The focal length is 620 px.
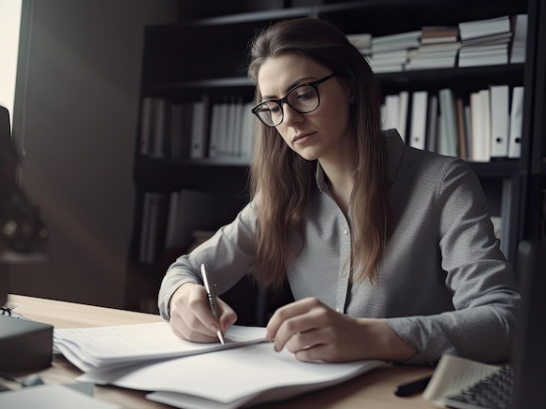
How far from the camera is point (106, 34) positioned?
9.48 ft

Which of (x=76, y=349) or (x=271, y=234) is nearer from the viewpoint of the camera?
(x=76, y=349)

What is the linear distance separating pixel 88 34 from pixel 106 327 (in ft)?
6.64

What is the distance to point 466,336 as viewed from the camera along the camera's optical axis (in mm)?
964

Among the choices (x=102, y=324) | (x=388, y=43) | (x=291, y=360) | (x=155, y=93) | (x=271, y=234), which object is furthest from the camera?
(x=155, y=93)

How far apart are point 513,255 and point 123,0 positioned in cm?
210

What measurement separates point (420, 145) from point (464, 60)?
1.19 ft

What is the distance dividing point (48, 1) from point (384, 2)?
141 centimetres

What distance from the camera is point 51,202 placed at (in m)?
2.69

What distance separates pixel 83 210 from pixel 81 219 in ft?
0.15

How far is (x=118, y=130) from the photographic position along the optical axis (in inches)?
115

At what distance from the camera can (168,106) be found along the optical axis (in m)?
2.92

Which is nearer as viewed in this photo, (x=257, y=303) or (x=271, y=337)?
(x=271, y=337)

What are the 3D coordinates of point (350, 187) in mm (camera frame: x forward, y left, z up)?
(1505, -190, 41)

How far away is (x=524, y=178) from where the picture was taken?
220 cm

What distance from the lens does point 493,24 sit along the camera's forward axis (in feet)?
7.55

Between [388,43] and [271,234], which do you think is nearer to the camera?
[271,234]

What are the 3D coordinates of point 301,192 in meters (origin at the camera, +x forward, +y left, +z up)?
(1.54, -0.07, 0.03)

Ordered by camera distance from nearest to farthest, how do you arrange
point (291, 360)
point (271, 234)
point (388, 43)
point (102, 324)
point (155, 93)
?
point (291, 360) < point (102, 324) < point (271, 234) < point (388, 43) < point (155, 93)

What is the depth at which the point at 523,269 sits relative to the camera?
500 millimetres

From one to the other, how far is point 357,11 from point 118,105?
1.19 meters

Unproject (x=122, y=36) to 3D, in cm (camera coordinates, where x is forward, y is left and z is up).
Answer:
(296, 72, 81)

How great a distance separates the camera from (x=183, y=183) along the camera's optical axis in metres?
3.06
